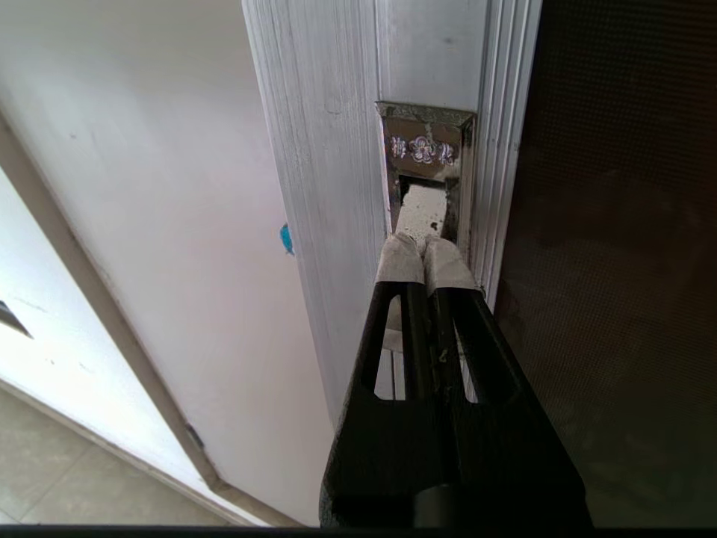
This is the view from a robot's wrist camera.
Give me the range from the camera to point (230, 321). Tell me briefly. 0.764 m from the camera.
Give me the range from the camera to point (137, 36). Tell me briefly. 0.486 m from the camera.
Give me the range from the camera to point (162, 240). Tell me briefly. 0.718 m from the camera.
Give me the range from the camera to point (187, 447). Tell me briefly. 1.289 m from the camera.
